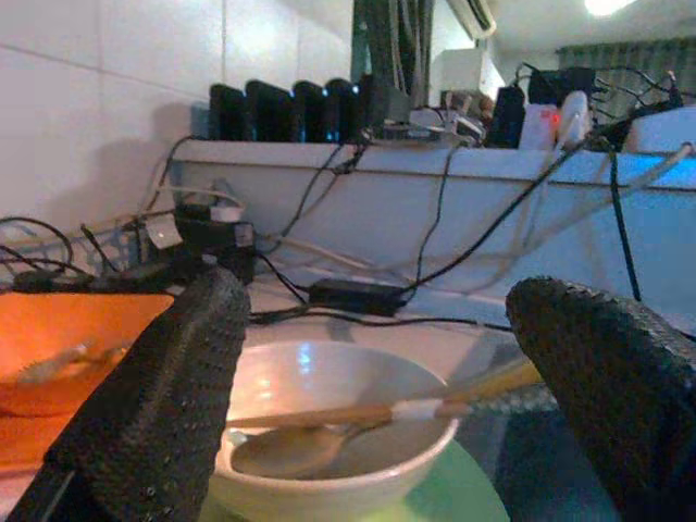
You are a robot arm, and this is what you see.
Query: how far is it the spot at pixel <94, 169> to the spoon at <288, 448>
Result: About 0.622 metres.
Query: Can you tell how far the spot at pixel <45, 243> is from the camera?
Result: About 0.632 metres.
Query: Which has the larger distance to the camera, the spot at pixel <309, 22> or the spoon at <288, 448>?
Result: The spot at pixel <309, 22>.
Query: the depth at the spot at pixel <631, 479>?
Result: About 0.064 metres.
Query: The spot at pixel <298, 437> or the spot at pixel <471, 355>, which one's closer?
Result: The spot at pixel <298, 437>.
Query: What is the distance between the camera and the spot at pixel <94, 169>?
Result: About 0.685 metres.
